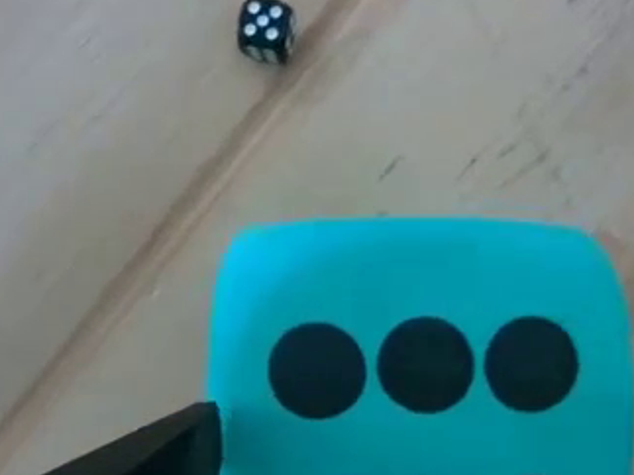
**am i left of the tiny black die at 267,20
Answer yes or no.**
no

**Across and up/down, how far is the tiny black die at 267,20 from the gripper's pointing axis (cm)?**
left 4.4 centimeters / up 7.1 centimeters

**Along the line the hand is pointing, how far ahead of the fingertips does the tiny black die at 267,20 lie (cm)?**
~8.9 centimeters

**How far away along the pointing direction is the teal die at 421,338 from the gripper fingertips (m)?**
~0.005 meters

